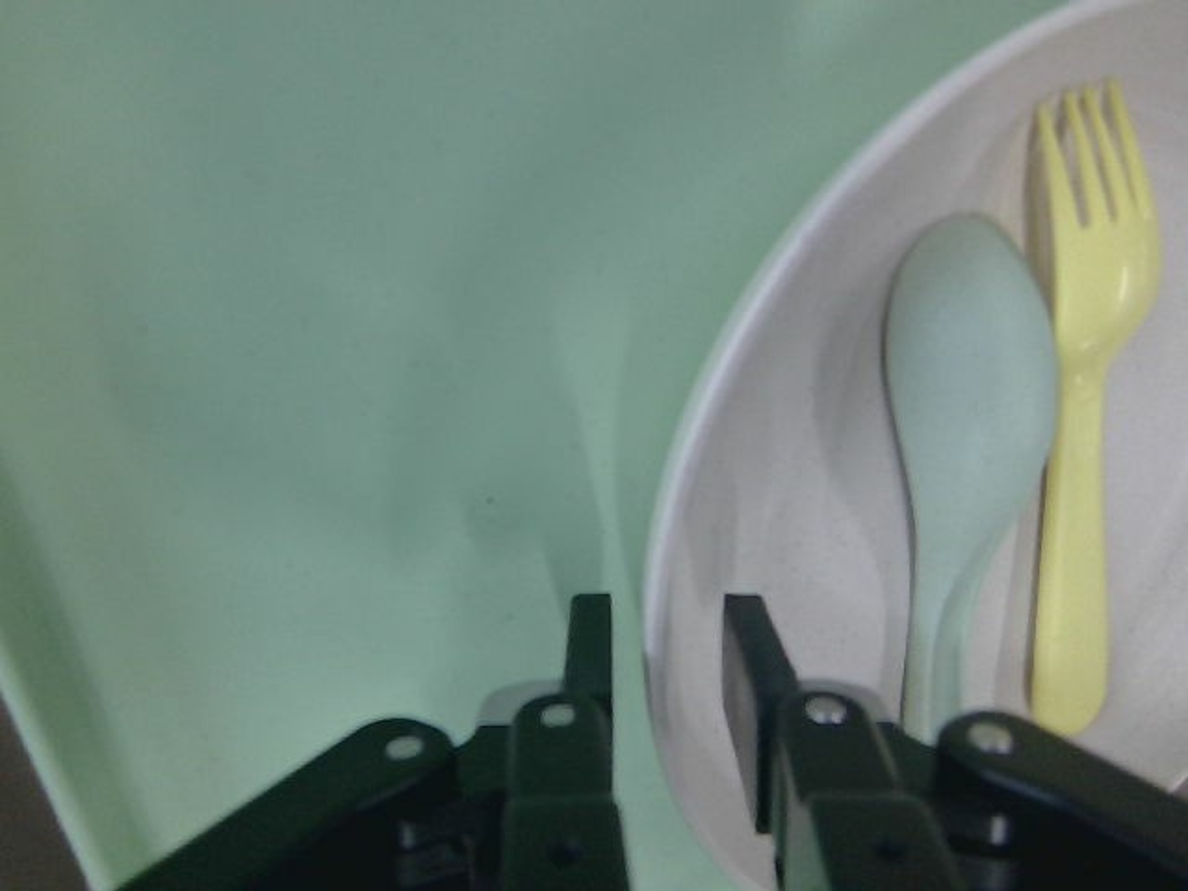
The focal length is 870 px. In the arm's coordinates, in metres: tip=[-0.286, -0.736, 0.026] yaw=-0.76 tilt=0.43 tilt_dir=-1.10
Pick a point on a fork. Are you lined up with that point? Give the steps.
Fork: at (1096, 231)
Spot straight below the gripper: (671, 653)
Offset right in the picture ~ 0.092 m
Offset up in the picture ~ 0.071 m
Picture right, in the arm's axes = (cos(yaw), sin(yaw)) = (cos(-0.76), sin(-0.76)) = (0.725, -0.689)
Picture up, in the arm's axes = (-sin(yaw), cos(yaw)) = (0.689, 0.725)
Move = offset right * picture right + offset up * picture up = 0.092 * (0.725, -0.689) + 0.071 * (0.689, 0.725) = (0.116, -0.012) m
Target = tip + move = (-0.286, -0.736) + (0.116, -0.012) = (-0.170, -0.748) m
Length of the move = sqrt(0.116**2 + (-0.012)**2) = 0.117 m
Lined up (within 0.02 m)? 0.117 >= 0.02, so no
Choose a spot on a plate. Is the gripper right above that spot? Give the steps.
Plate: at (782, 505)
Spot straight below the gripper: (671, 653)
Offset right in the picture ~ 0.032 m
Offset up in the picture ~ 0.018 m
Picture right, in the arm's axes = (cos(yaw), sin(yaw)) = (cos(-0.76), sin(-0.76)) = (0.725, -0.689)
Picture up, in the arm's axes = (-sin(yaw), cos(yaw)) = (0.689, 0.725)
Move = offset right * picture right + offset up * picture up = 0.032 * (0.725, -0.689) + 0.018 * (0.689, 0.725) = (0.036, -0.009) m
Target = tip + move = (-0.286, -0.736) + (0.036, -0.009) = (-0.250, -0.745) m
Length of the move = sqrt(0.036**2 + (-0.009)**2) = 0.037 m
Lined up (within 0.02 m)? 0.037 >= 0.02, so no
